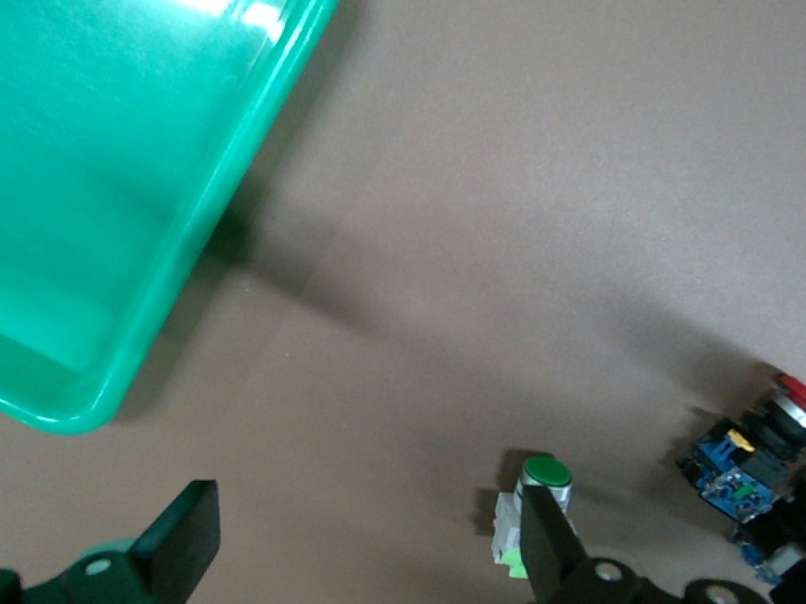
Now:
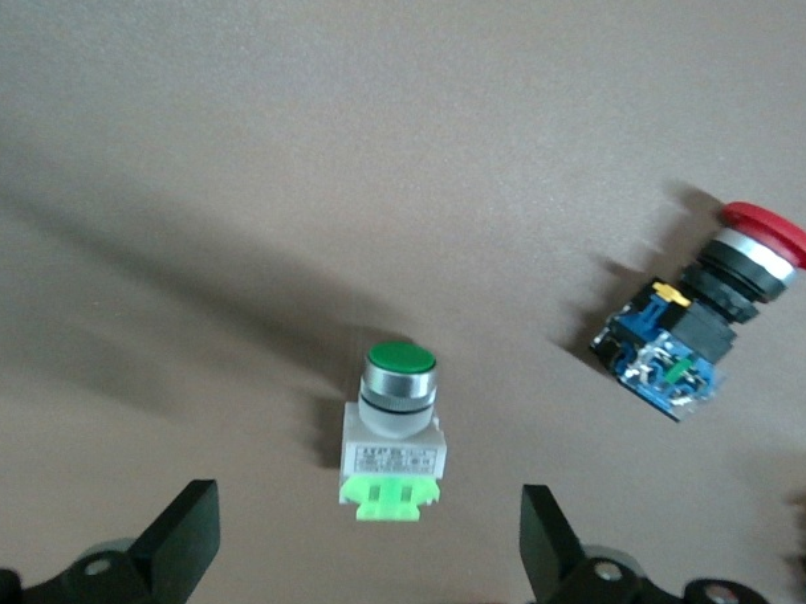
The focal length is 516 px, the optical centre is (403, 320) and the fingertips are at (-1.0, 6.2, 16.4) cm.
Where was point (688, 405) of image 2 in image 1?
[749, 514]
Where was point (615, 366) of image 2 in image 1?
[696, 482]
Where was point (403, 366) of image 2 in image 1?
[549, 480]
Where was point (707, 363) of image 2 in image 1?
[764, 487]
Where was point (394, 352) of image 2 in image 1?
[543, 469]
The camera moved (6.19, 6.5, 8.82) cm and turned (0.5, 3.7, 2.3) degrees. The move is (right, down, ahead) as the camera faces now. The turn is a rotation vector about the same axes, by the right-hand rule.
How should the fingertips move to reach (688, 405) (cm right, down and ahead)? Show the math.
In image 1: (749, 514)
Lens distortion: small
Corrected for the turn = (749, 514) rotated by (-0.5, -3.7, -2.3) degrees = (711, 498)
Parallax in y = 498 − 405 = 93 px
Pixels from centre = 498 − 320 = 178 px
Depth = (focal length × move down − pixels from centre × move ahead) ÷ parallax = (516 × 6.5 − 178 × 8.82) ÷ 93 = (3354 − 1569.96) ÷ 93 = 1784.04 ÷ 93 = 19.2 cm
Right of the camera ≈ 10.8 cm
Down from the camera ≈ 3.2 cm
Offset = (right, down, depth) − fingertips = (10.8, 3.2, 19.2) − (-1.0, 6.2, 16.4) = (11.8, -3.0, 2.8) cm
If I closed now, would that point be between the fingertips? no
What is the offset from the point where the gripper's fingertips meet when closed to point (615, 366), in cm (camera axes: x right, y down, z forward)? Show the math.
In image 1: (696, 482)
Lens distortion: small
Corrected for the turn = (696, 482) rotated by (-0.5, -3.7, -2.3) degrees = (660, 471)
Parallax in y = 471 − 366 = 105 px
Pixels from centre = 471 − 320 = 151 px
Depth = (focal length × move down − pixels from centre × move ahead) ÷ parallax = (516 × 6.5 − 151 × 8.82) ÷ 105 = (3354 − 1331.82) ÷ 105 = 2022.18 ÷ 105 = 19.3 cm
Right of the camera = (x − centre x) × depth ÷ focal length = (615 − 403) × 19.3 ÷ 516 = 7.9 cm
Down from the camera = (y − centre y) × depth ÷ focal length = (366 − 320) × 19.3 ÷ 516 = 1.7 cm
Offset = (right, down, depth) − fingertips = (7.9, 1.7, 19.3) − (-1.0, 6.2, 16.4) = (8.9, -4.5, 2.9) cm
If I closed now, would that point be between the fingertips? no
